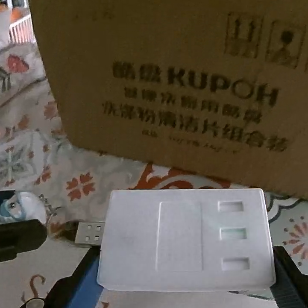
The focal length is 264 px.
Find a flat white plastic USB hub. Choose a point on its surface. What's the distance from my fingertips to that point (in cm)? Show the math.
Where the fingertips would meet: pixel (187, 254), depth ~ 12.9 cm
Flat white plastic USB hub: pixel (188, 240), depth ~ 10.8 cm
Ahead = object depth - fingertip depth = 10.8 - 12.9 = -2.1 cm
Right of the fingertips ~ 0.0 cm
Down from the fingertips ~ -1.2 cm
Straight-line distance = sqrt(ahead**2 + right**2 + down**2) = sqrt((-2.1)**2 + 0.0**2 + (-1.2)**2) = 2.4 cm
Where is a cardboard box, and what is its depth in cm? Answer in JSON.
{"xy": [215, 80], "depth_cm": 14.1}
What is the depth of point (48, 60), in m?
0.163
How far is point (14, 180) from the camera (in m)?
0.211
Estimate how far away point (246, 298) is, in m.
0.152
